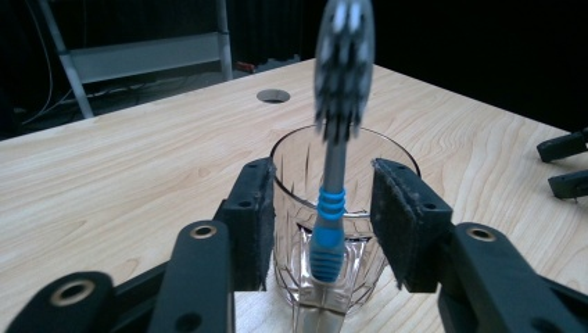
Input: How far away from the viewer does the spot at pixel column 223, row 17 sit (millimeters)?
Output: Approx. 1571 millimeters
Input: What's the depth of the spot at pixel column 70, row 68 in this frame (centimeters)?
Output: Approx. 128 centimeters
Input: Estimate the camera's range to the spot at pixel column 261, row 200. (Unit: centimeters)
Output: Approx. 8 centimeters
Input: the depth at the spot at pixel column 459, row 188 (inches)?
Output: Approx. 12 inches
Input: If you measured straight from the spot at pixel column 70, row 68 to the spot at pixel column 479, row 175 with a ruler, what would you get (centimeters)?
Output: Approx. 156 centimeters
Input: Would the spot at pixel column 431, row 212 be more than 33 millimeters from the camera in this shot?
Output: Yes
